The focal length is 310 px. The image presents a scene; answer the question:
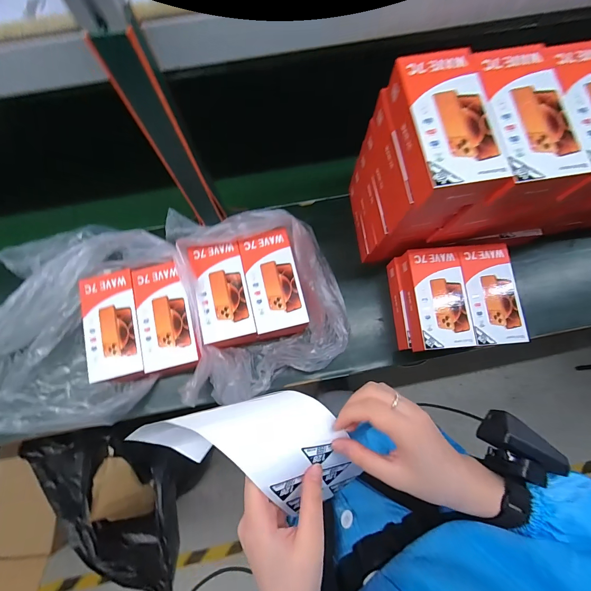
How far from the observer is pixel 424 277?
0.562 meters

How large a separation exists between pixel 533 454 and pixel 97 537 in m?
0.979

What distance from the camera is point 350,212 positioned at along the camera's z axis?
0.706 metres

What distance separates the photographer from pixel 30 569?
0.913 m

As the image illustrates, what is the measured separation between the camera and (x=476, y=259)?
57.3 centimetres

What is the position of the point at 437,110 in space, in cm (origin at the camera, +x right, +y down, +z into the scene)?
(16.8, -21.8, 36.8)

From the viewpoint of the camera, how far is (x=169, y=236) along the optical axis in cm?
63.3

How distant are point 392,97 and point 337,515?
563 mm

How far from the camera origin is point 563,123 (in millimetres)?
367

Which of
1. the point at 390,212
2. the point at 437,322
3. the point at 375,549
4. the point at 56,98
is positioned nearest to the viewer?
the point at 375,549

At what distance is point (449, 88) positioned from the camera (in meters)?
0.374

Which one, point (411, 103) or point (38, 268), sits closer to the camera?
point (411, 103)

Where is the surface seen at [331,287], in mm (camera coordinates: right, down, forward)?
(70, -15, 615)

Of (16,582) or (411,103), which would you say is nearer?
(411,103)

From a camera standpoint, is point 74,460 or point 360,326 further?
point 74,460

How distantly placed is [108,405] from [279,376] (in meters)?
0.315

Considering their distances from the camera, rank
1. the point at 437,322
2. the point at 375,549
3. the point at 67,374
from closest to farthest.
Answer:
1. the point at 375,549
2. the point at 437,322
3. the point at 67,374

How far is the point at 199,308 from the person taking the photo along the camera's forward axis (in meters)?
0.537

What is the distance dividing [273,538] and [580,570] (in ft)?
0.634

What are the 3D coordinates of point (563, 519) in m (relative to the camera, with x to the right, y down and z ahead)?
(0.225, 0.187, 0.261)

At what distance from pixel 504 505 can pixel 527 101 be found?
0.439m

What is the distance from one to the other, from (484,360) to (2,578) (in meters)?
1.835

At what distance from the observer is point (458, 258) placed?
57.2 centimetres
